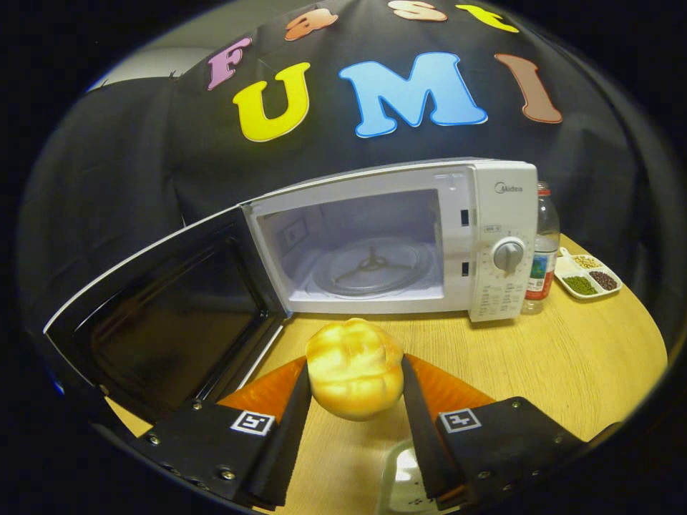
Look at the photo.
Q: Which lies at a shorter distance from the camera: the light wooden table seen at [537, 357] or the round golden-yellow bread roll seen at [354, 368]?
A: The nearer one is the round golden-yellow bread roll.
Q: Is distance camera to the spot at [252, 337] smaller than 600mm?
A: yes
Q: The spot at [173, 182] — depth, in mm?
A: Roughly 785mm from the viewpoint.
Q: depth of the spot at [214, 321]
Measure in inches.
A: The depth is 10.5in.
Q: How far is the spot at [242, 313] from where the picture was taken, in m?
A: I'd estimate 0.323m.
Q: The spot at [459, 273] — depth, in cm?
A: 28.0cm.
